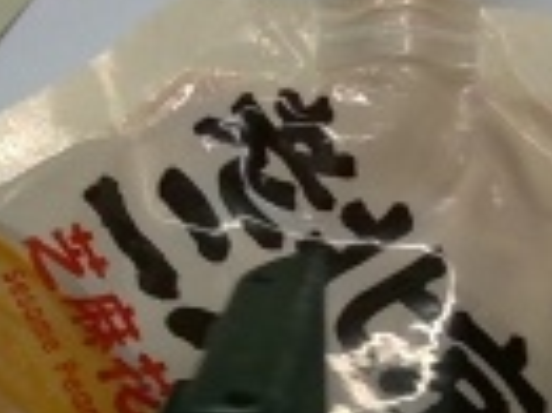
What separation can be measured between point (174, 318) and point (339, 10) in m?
0.047

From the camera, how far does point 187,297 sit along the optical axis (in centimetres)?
9.8

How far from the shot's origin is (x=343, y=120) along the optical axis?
4.21 inches

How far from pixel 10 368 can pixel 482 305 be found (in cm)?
5.6

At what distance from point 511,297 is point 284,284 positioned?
0.023 meters

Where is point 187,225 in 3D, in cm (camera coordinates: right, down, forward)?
(-0.9, 0.2, 10.0)

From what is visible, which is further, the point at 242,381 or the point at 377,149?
the point at 377,149

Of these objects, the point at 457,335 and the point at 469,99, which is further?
the point at 469,99

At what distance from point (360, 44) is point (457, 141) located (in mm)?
22

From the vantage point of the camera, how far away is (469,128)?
10.1 centimetres

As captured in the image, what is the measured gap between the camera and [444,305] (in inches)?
3.60

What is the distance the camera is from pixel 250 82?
0.111m

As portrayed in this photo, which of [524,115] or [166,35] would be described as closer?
[524,115]

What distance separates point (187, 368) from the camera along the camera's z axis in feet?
0.304

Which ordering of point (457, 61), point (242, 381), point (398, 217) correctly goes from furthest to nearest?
1. point (457, 61)
2. point (398, 217)
3. point (242, 381)

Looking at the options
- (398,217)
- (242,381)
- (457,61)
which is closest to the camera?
(242,381)

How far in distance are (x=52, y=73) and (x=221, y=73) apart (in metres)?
0.039

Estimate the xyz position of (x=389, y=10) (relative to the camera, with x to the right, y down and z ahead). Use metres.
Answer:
(0.015, -0.026, 0.121)

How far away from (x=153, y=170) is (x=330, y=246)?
0.021m

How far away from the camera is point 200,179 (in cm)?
10.1

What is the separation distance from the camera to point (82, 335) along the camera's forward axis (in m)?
0.108

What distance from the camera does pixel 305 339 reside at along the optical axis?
0.082 meters

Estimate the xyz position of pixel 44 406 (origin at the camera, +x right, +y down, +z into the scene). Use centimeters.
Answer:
(-2.4, 2.2, 10.1)
